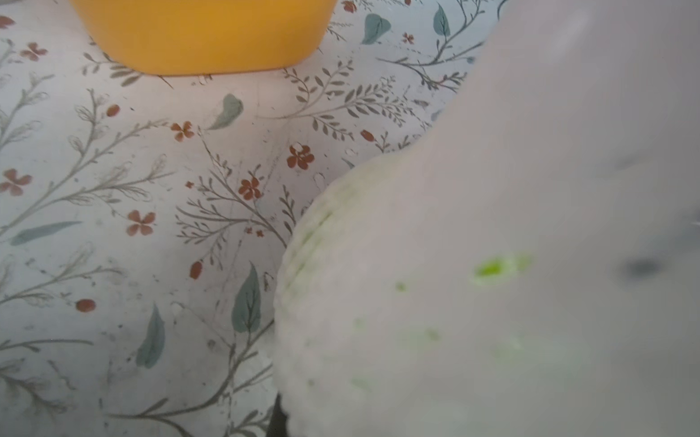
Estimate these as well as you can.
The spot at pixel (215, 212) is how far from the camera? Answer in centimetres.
14.8 centimetres.
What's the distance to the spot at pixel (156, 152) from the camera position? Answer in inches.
5.8 inches.
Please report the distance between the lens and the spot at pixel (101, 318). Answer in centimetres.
11.7 centimetres.
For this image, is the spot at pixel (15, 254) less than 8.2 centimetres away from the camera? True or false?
False.
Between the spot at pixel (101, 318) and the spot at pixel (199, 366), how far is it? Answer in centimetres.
4.8 centimetres.
